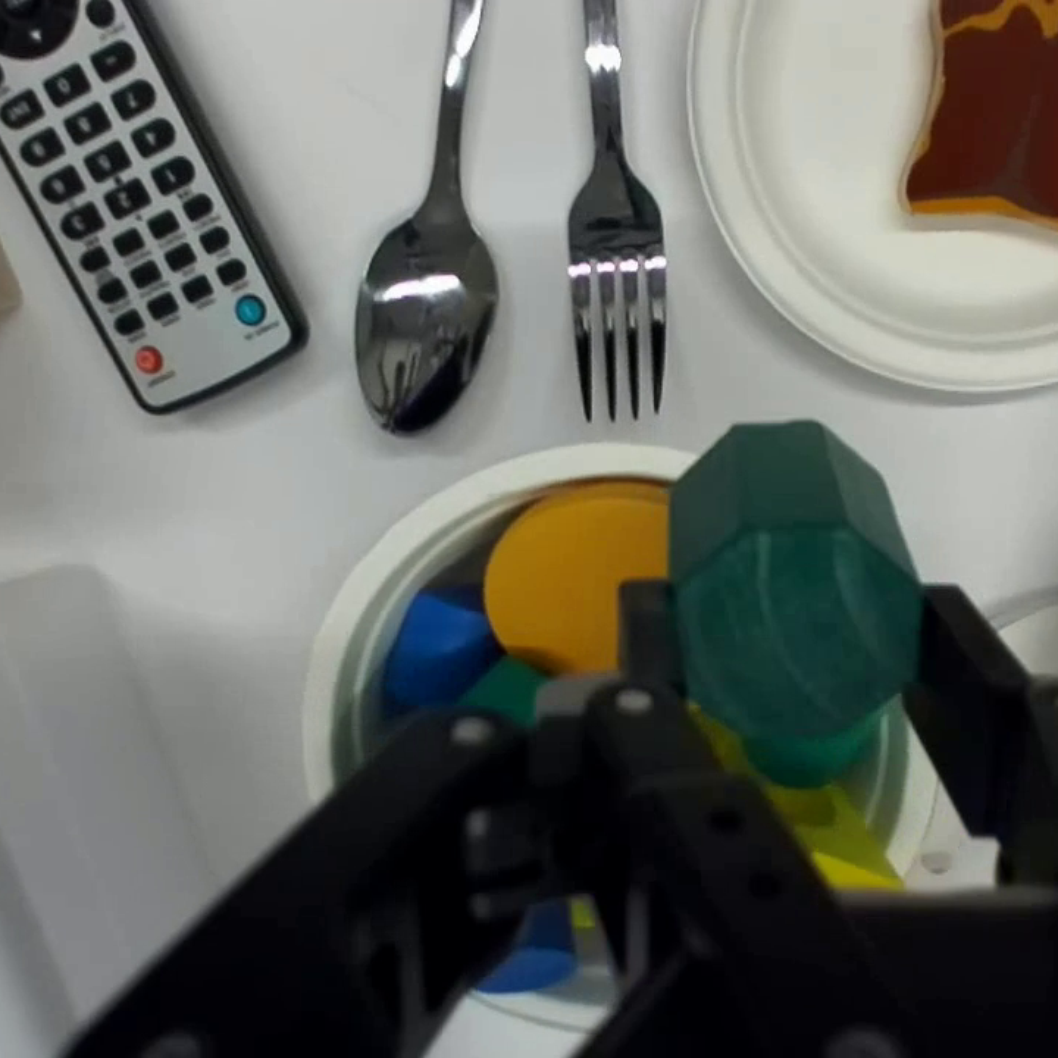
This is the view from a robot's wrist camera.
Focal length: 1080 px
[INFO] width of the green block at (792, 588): 3 cm
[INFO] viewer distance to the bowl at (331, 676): 26 cm
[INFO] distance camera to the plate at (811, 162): 27 cm
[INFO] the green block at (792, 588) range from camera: 15 cm
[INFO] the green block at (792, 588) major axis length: 5 cm
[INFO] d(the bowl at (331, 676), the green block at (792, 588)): 14 cm
